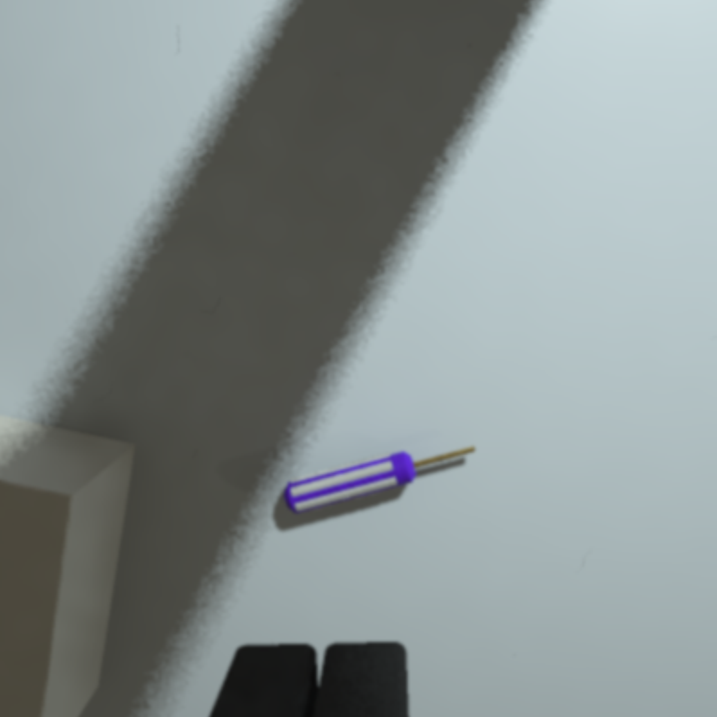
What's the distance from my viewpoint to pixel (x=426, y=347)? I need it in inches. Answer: Around 14.9 inches.
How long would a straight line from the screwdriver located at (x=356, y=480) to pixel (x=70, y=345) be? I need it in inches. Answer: Around 6.2 inches.
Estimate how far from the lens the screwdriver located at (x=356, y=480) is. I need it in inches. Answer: Around 14.7 inches.
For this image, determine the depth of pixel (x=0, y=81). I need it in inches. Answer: Around 14.5 inches.
